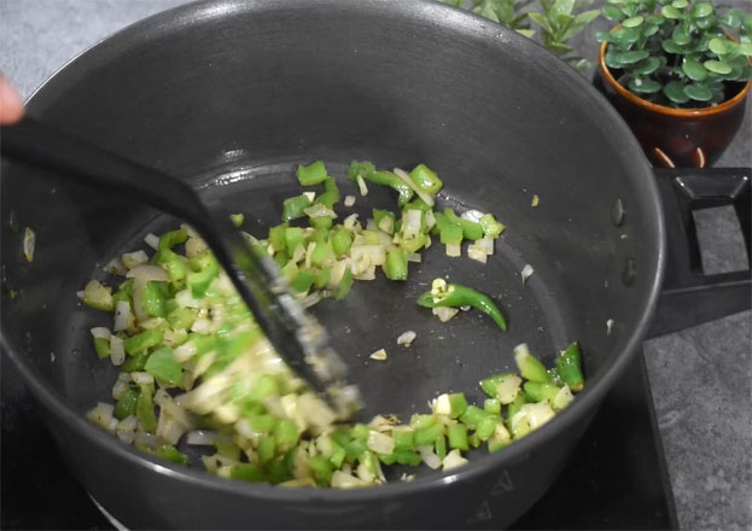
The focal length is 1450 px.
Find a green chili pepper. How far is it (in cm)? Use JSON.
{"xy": [464, 301], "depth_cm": 64.5}
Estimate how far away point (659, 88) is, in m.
0.679
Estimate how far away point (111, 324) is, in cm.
64.1
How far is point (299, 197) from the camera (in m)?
0.686
